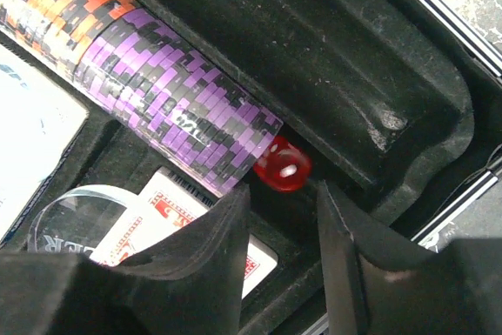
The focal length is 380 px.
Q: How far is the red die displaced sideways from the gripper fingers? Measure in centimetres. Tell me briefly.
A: From here, 0.1cm left.
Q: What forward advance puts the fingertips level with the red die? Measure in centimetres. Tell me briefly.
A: Still 0.9cm.
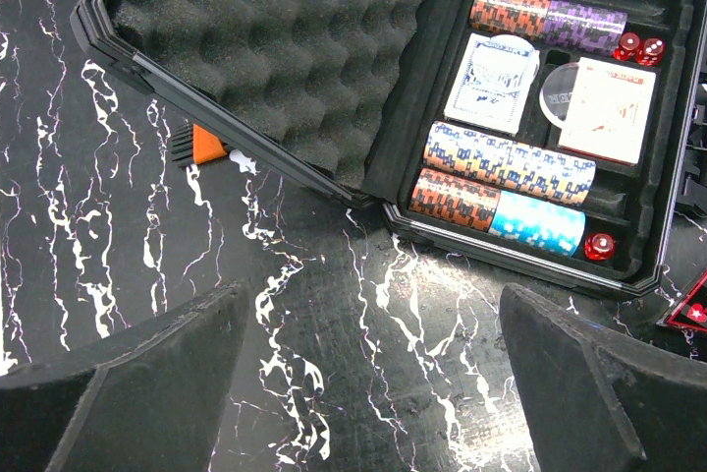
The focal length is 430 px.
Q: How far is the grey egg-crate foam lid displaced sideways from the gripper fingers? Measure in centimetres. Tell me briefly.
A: From here, 5.7cm left.
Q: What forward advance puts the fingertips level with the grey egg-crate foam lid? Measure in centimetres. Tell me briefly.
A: Still 19.9cm.
